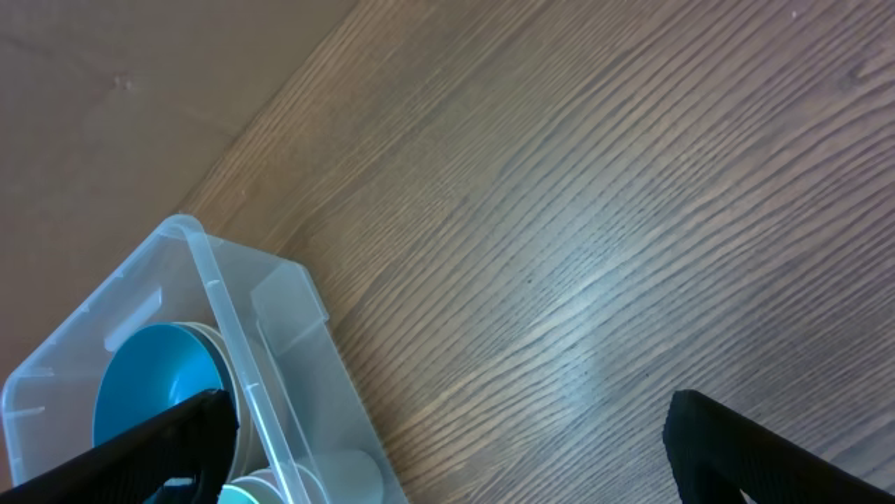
The straight-line distance between the gripper tips and the container at x=238, y=294 is 28.5 cm.
Along the gripper's pointing direction, the blue bowl at x=165, y=366 lies ahead of the fingertips by 27.3 cm.
Relative to the end effector, the blue bowl at x=165, y=366 falls on the left.
